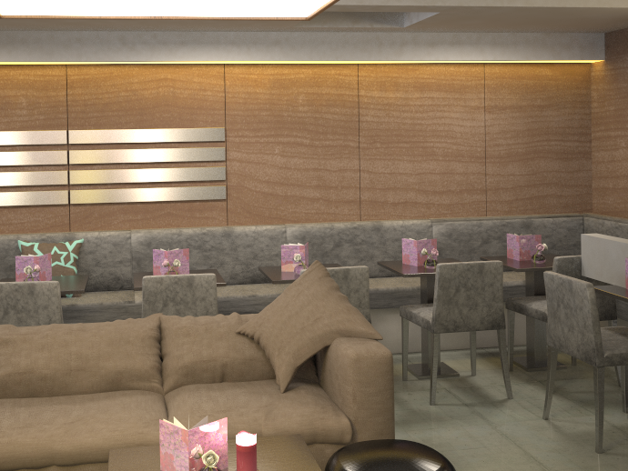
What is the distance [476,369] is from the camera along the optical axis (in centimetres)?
514

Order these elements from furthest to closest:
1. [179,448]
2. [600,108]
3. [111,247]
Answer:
[600,108] → [111,247] → [179,448]

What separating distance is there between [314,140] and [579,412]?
8.13 ft

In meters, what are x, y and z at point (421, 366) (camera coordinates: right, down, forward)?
(0.66, 0.80, 5.13)

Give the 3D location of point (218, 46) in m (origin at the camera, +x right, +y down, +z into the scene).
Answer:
(-0.64, -1.27, 5.29)

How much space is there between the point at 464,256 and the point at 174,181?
2131mm

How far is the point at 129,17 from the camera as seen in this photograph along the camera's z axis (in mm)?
2845

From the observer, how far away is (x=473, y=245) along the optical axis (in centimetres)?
587

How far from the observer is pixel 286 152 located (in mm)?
5669

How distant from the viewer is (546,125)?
20.0 feet

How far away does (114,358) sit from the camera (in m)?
3.40

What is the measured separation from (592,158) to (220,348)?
12.6ft

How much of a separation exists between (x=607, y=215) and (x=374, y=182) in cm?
167

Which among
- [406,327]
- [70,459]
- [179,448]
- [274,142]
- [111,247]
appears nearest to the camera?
[179,448]

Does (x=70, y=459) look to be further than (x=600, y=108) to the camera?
No

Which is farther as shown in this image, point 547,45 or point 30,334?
point 547,45

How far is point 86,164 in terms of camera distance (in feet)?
17.6

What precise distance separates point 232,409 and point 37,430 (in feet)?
2.37

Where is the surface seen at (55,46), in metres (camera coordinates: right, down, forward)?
(-1.68, -1.22, 5.05)

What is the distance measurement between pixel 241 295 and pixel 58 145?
1.61 m

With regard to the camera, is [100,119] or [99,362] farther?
[100,119]

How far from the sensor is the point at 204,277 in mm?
4129

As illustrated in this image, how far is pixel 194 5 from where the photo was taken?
2649mm
